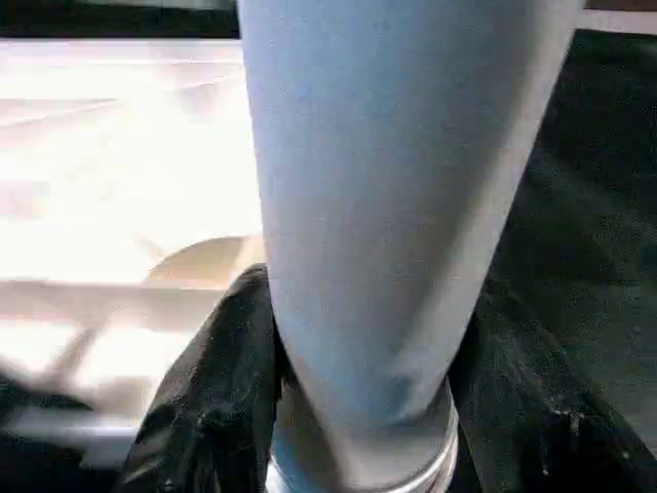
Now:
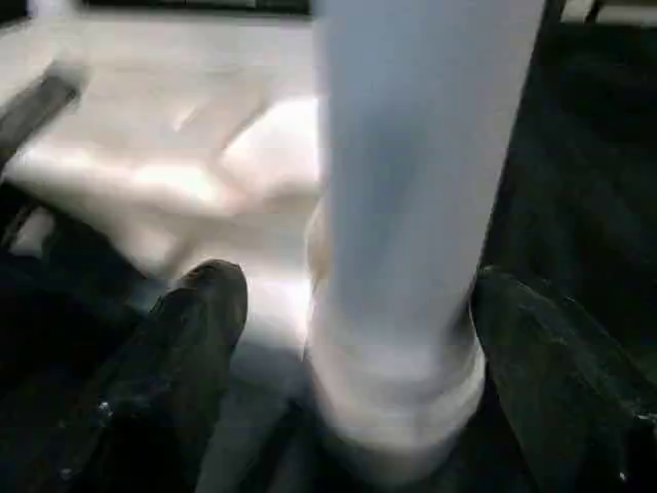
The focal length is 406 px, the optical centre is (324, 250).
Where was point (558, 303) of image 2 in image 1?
on the gripper
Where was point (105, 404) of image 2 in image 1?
on the gripper
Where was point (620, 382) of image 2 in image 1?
on the gripper
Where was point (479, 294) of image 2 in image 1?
on the gripper
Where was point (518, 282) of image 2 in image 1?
on the gripper
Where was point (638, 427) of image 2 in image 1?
on the gripper
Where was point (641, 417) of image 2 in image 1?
on the gripper
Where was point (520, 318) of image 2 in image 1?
on the gripper
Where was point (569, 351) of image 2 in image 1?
on the gripper
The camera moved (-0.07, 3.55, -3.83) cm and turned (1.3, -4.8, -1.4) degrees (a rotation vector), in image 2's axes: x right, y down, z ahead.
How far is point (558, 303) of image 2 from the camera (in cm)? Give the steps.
Match in image 1: it moves with the camera, so can't triangulate
Depth: about 7.4 cm
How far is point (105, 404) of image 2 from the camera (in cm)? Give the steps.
Match in image 1: it moves with the camera, so can't triangulate
Depth: about 5.9 cm
